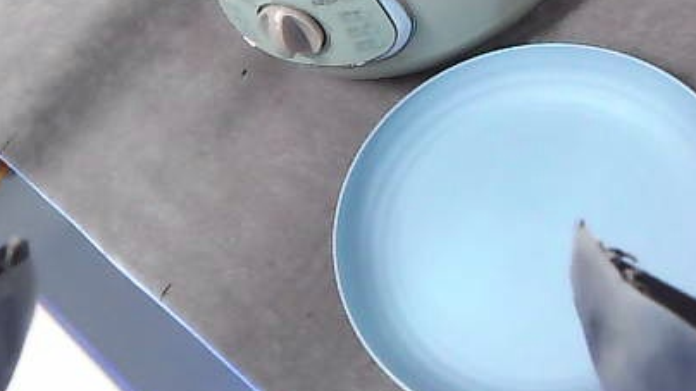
axial distance tip to the plate located at (531, 140): 26.7 cm
lateral move to align with the plate located at (531, 140): 11.9 cm right
